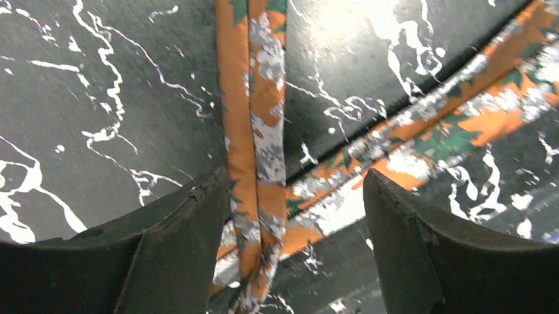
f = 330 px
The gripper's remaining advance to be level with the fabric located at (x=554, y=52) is sixty-nine millimetres.
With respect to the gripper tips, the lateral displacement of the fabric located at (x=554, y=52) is one hundred forty-five millimetres right.
